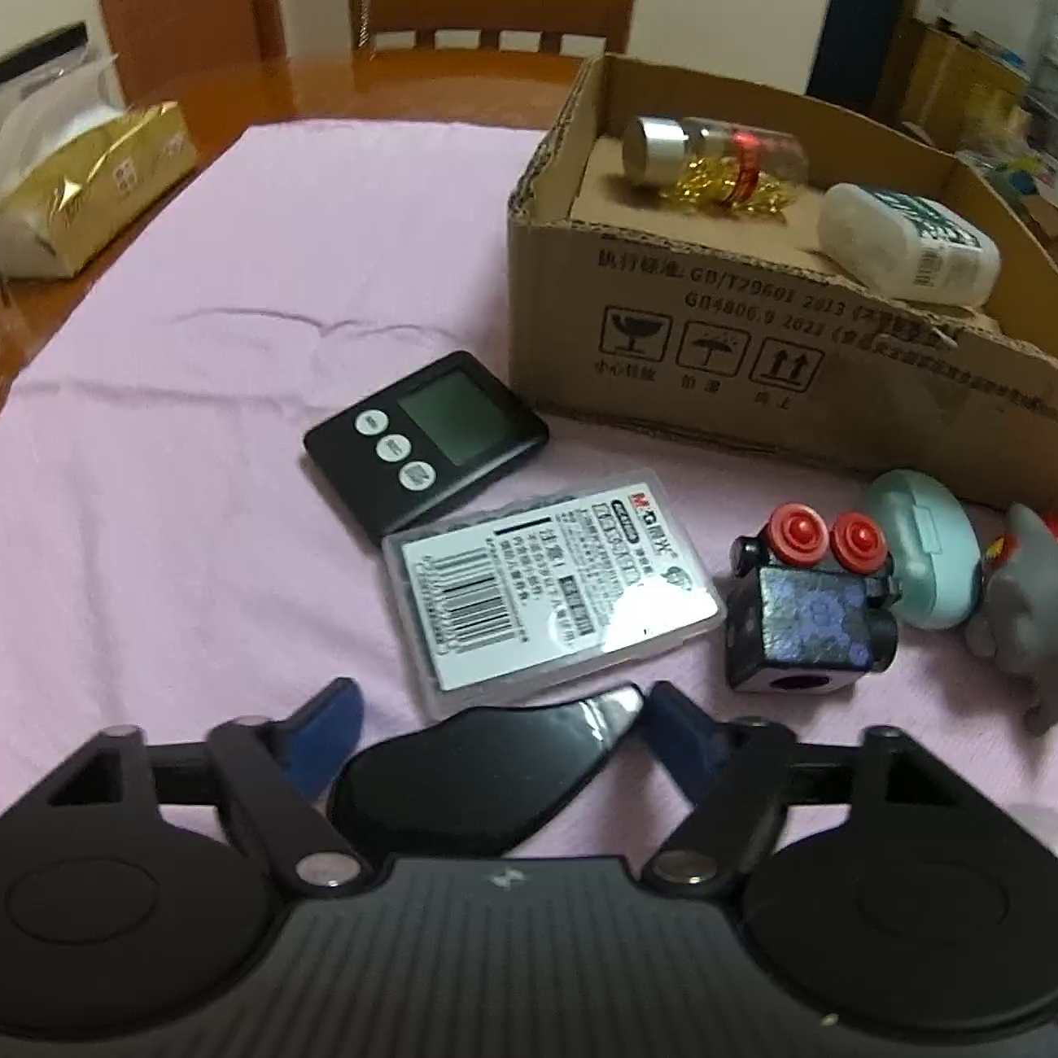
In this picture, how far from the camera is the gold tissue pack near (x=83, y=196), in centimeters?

24.2

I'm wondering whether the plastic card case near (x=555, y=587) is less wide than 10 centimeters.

Yes

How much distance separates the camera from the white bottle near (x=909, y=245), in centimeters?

19.7

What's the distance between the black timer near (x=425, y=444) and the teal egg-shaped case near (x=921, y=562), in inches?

6.7

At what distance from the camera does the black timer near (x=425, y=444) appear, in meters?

0.195

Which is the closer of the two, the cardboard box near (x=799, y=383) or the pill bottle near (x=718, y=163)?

cardboard box

